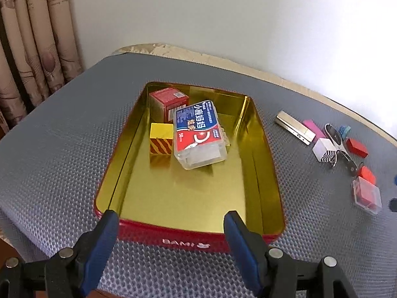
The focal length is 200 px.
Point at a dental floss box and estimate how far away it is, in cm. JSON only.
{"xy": [198, 133], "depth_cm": 25.1}
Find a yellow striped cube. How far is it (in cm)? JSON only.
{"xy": [161, 139], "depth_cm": 26.4}
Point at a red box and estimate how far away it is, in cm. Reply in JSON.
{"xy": [168, 101], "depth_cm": 29.2}
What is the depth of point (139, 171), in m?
0.269
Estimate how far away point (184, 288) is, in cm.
17.2
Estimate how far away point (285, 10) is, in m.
0.372
